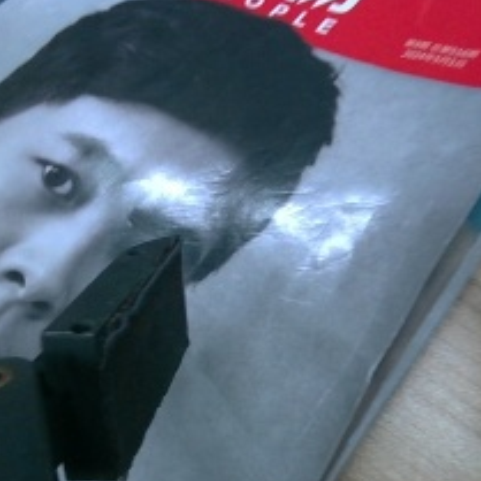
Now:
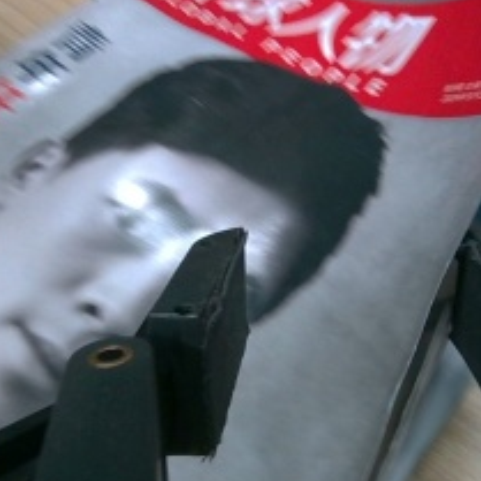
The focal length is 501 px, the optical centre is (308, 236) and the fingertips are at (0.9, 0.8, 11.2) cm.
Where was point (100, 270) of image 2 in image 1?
[24, 233]
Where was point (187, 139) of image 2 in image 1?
[119, 86]
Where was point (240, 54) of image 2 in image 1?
out of view
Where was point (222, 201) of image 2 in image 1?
[158, 150]
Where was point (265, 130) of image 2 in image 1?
[205, 72]
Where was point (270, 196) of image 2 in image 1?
[212, 143]
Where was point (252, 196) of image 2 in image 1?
[191, 144]
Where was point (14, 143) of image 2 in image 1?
out of view
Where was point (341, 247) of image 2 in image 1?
[292, 199]
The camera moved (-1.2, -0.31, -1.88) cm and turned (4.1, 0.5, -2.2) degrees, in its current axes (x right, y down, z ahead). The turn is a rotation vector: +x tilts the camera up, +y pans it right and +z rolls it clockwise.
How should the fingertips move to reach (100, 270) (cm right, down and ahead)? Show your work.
In image 1: (24, 233)
Lens distortion: small
Without the rotation = (24, 233) rotated by (-4.1, -0.5, 2.2) degrees = (17, 258)
Shift in x = 17 - 100 = -83 px
Pixels from centre = 17 - 308 = -291 px
Depth = (focal length · move right - pixels from centre · move ahead) / shift = (501 · (-1.2) - (-291) · (-1.88)) / (-83) = (-601.2 - 547.08) / (-83) = -1148.28 / (-83) = 13.8 cm
Right of the camera = (x - centre x) · depth / focal length = (100 - 308) · 13.8 / 501 = -5.7 cm
Down from the camera = (y - centre y) · depth / focal length = (270 - 236) · 13.8 / 501 = 0.9 cm
From the fingertips = (right, down, depth) - fingertips = (-5.7, 0.9, 13.8) - (0.9, 0.8, 11.2) = (-6.6, 0.1, 2.6) cm
Between the fingers? no
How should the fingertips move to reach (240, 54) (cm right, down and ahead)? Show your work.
In image 1: out of view, so can't triangulate
Depth by eye ≈ 19.1 cm
Right of the camera = (x - centre x) · depth / focal length = (240 - 308) · 19.1 / 501 = -2.6 cm
Down from the camera = (y - centre y) · depth / focal length = (54 - 236) · 19.1 / 501 = -6.9 cm
From the fingertips = (right, down, depth) - fingertips = (-2.6, -6.9, 19.1) - (0.9, 0.8, 11.2) = (-3.5, -7.7, 7.9) cm
Between the fingers? no
